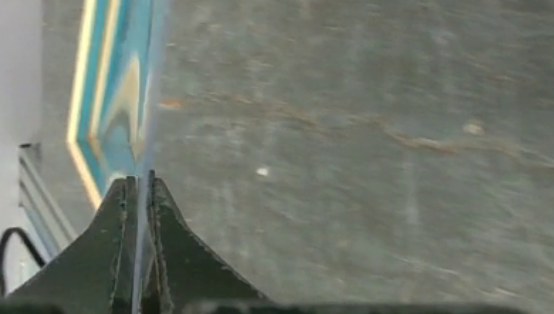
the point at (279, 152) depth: 25.7 cm
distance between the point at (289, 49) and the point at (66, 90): 30.8 cm
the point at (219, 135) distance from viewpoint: 29.5 cm
